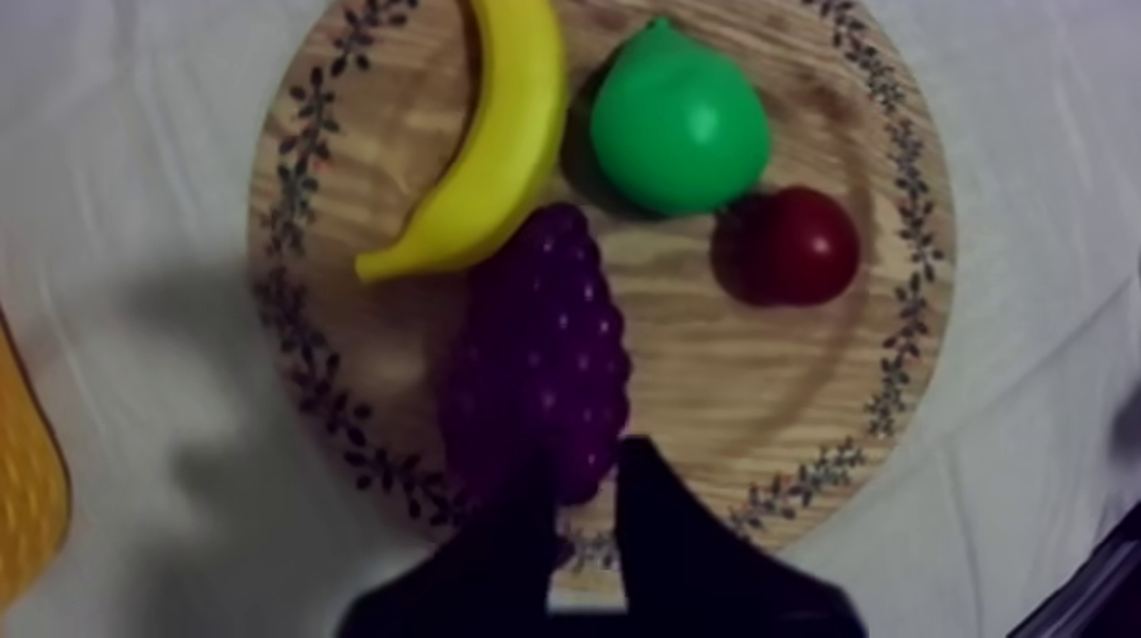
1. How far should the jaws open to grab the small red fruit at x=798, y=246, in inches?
About 2 in
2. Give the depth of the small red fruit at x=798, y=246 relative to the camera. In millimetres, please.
About 242 mm
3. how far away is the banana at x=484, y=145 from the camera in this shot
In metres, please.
About 0.23 m
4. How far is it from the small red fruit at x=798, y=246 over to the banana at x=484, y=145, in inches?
About 5 in
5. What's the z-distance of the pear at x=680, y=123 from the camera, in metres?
About 0.22 m
